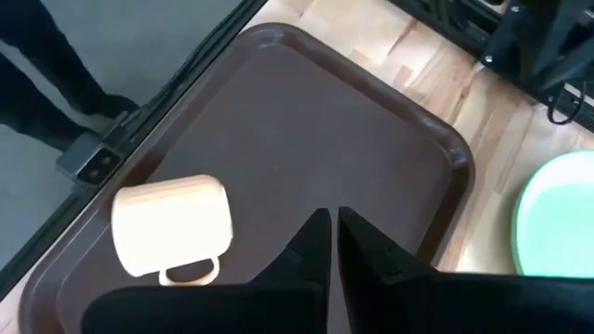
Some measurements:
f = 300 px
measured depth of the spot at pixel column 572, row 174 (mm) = 410
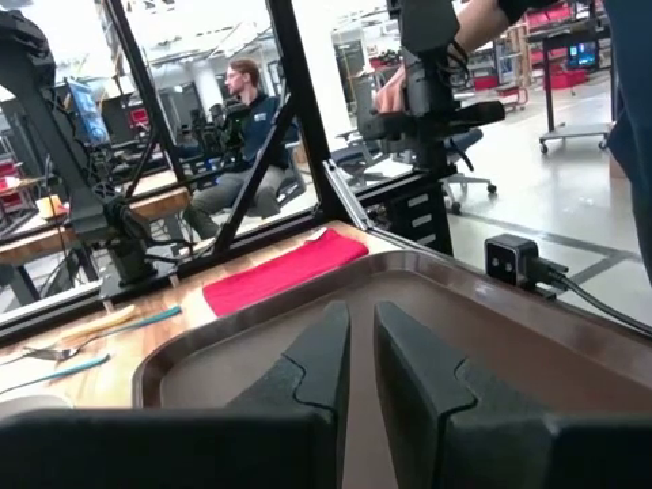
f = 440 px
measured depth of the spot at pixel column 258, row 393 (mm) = 63
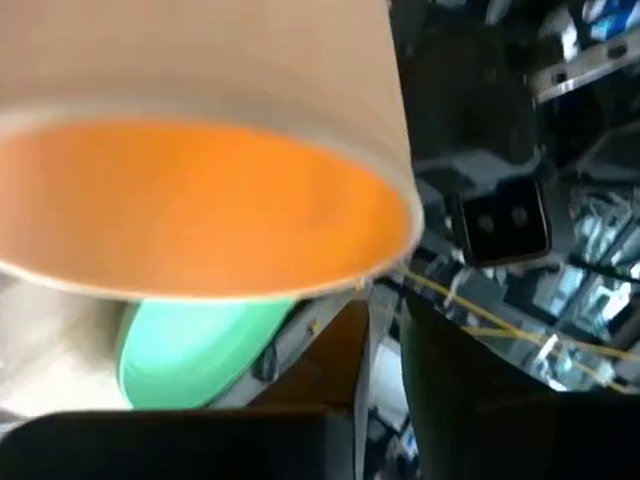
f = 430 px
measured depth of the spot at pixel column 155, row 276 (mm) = 119
